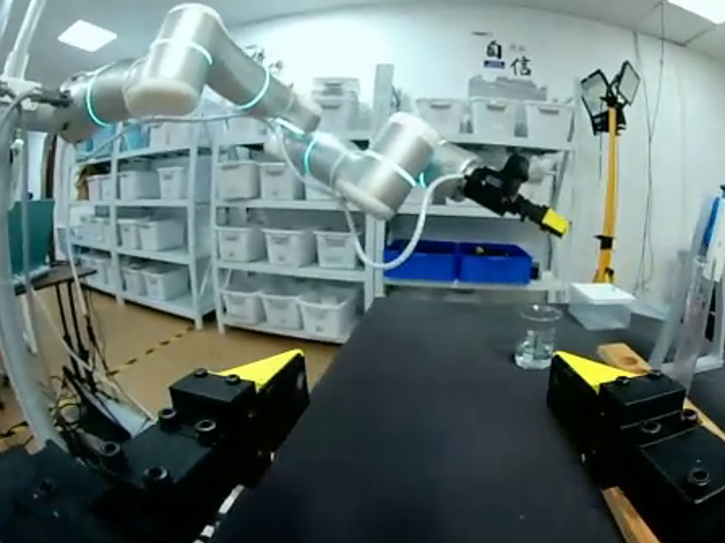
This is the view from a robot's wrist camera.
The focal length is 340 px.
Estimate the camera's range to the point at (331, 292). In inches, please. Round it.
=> 91
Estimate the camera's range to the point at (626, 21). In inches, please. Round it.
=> 61
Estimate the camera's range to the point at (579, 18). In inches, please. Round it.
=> 69
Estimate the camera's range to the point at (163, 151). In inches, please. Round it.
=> 91
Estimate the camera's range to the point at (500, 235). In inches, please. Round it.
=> 91
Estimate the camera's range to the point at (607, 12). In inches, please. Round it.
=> 61
